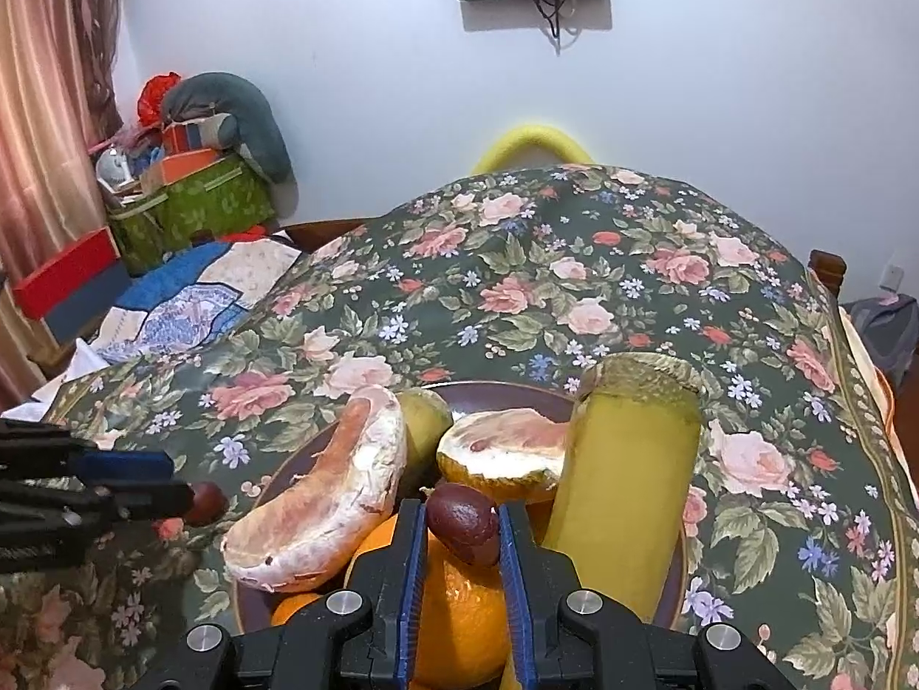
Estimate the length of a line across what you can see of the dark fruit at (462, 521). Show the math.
Actual size ≈ 2.0 cm
Endpoints: (462, 485), (462, 559)
Size in pixels = 559 - 485 = 74 px
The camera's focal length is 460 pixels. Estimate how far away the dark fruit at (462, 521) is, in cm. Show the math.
Distance from the camera = focal length · actual size / size in pixels = 460 · 2.0 / 74 = 12.4 cm
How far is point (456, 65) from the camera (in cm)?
106.7
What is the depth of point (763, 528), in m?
0.178
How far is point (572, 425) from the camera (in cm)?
11.1
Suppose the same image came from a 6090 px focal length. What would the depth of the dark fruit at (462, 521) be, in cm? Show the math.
Distance from the camera = focal length · actual size / size in pixels = 6090 · 2.0 / 74 = 164.6 cm
